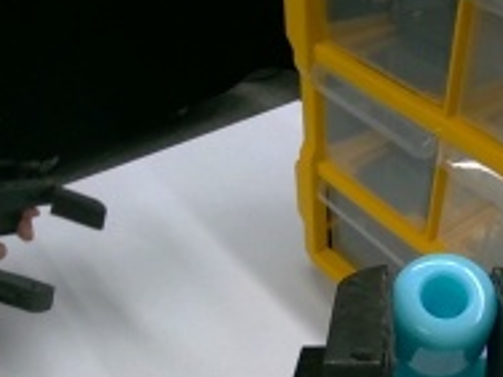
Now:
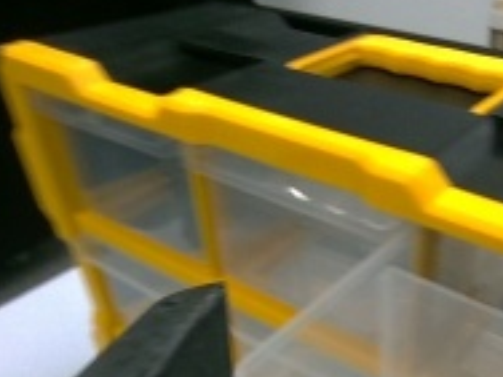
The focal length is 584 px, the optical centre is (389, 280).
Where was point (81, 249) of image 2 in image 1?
[312, 79]
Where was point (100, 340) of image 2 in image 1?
[301, 173]
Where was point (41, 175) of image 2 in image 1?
[294, 0]
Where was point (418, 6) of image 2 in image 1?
out of view
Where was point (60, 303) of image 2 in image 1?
[245, 143]
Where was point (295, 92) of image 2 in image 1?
out of view
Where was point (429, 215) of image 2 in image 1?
out of view
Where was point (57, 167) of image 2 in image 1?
out of view
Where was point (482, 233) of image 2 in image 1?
out of view
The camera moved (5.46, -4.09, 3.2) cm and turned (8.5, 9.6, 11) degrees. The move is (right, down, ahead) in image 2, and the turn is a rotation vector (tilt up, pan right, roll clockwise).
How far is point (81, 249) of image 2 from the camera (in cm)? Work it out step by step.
Same point in image 1: (312, 79)
Lens distortion: small
With the camera's turn undone = (312, 79) rotated by (-8.5, -9.6, -11) degrees = (185, 193)
Disparity in x = 185 − 81 = 104 px
Pixels from centre = 185 − 389 = -204 px
Depth = (focal length × move right − pixels from centre × move ahead) ÷ disparity = (584 × 5.46 − (-204) × 3.2) ÷ 104 = (3188.64 − (-652.8)) ÷ 104 = 3841.44 ÷ 104 = 36.9 cm
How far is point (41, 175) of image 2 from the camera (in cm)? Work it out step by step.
Same point in image 1: (294, 0)
Lens distortion: small
With the camera's turn undone = (294, 0) rotated by (-8.5, -9.6, -11) degrees = (154, 121)
Disparity in x = 154 − 41 = 113 px
Pixels from centre = 154 − 389 = -235 px
Depth = (focal length × move right − pixels from centre × move ahead) ÷ disparity = (584 × 5.46 − (-235) × 3.2) ÷ 113 = (3188.64 − (-752)) ÷ 113 = 3940.64 ÷ 113 = 34.9 cm
